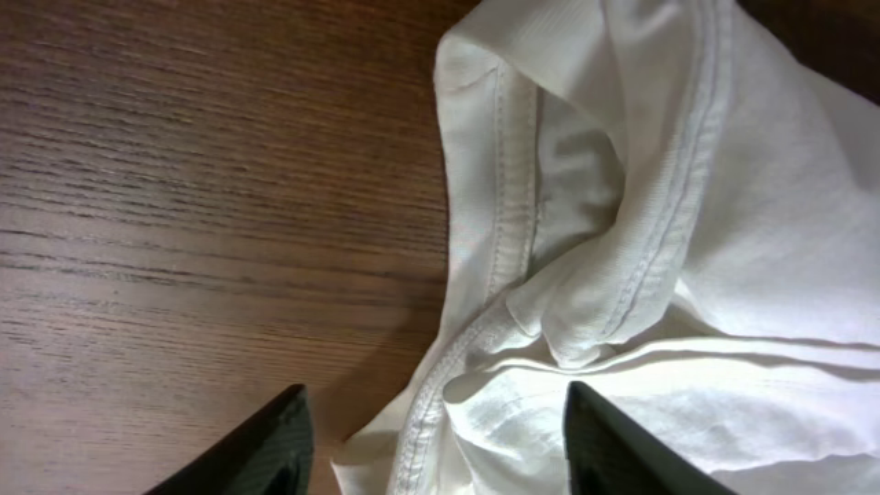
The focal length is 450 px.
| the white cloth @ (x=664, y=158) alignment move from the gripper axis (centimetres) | 4.2 to the right, 5.1 up |
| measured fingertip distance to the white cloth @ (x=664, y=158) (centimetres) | 6.7 |
